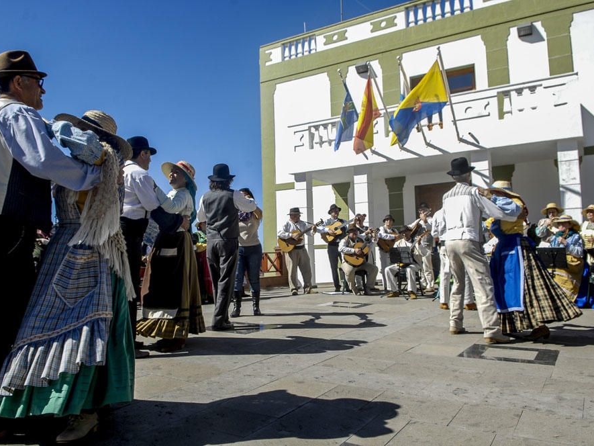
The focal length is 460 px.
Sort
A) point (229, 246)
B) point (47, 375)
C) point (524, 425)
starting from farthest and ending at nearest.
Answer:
point (229, 246), point (524, 425), point (47, 375)

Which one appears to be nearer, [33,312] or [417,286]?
[33,312]

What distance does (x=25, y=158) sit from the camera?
2.08 m

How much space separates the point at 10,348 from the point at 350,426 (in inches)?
66.9

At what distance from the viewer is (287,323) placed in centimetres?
583

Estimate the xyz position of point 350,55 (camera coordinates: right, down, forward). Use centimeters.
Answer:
(165, -522, 1429)

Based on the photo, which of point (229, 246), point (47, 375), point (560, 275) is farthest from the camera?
point (560, 275)

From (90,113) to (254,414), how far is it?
221 centimetres

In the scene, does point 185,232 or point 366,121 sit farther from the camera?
point 366,121

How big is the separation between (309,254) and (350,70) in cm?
605

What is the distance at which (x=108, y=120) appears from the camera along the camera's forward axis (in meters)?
3.07

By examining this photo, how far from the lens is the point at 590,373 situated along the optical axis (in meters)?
3.37

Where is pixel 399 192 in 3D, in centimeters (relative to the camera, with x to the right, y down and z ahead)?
(306, -92, 1378)

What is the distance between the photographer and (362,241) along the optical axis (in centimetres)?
991

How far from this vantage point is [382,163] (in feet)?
39.3

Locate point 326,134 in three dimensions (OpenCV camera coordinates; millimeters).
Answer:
(806, -2437, 12535)

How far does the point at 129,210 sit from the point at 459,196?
3.28 m

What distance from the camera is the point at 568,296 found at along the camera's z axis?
4607mm

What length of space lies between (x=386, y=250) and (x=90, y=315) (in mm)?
8623

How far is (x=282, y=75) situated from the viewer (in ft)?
50.3

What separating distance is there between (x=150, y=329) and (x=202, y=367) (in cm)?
87

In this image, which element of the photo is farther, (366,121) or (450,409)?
(366,121)

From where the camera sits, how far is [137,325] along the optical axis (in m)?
4.21
